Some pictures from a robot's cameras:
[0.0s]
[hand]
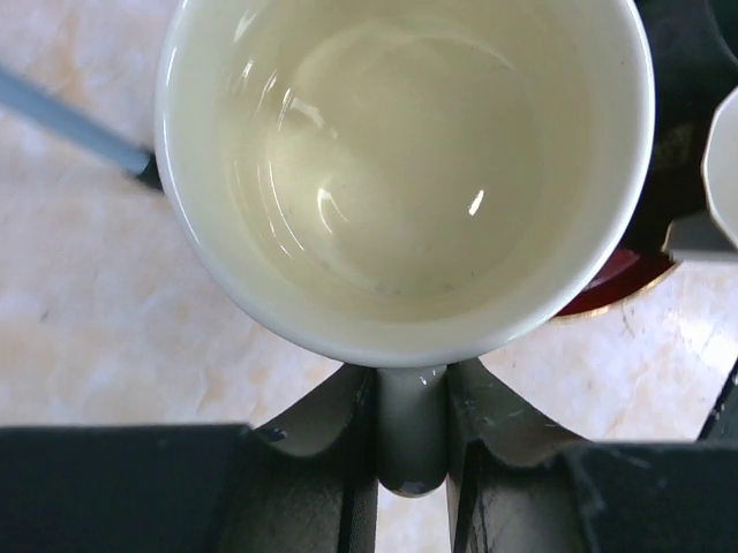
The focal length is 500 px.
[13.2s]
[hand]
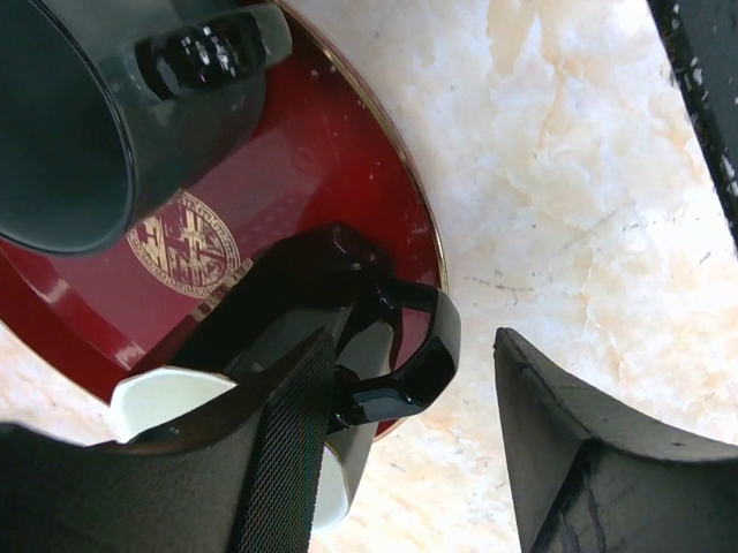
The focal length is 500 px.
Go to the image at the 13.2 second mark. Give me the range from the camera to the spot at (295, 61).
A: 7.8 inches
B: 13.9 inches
A
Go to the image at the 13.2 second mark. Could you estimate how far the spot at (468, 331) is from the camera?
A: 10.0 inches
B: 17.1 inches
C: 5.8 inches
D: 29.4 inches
A
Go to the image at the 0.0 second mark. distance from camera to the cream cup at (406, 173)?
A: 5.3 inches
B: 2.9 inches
A
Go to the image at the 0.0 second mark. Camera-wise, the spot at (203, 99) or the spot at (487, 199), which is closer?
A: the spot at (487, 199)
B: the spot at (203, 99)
B
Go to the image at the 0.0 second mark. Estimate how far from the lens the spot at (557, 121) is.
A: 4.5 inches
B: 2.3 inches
A
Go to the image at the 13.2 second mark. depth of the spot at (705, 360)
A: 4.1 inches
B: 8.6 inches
B
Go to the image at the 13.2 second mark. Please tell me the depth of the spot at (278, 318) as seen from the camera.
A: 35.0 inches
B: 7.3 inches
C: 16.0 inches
B
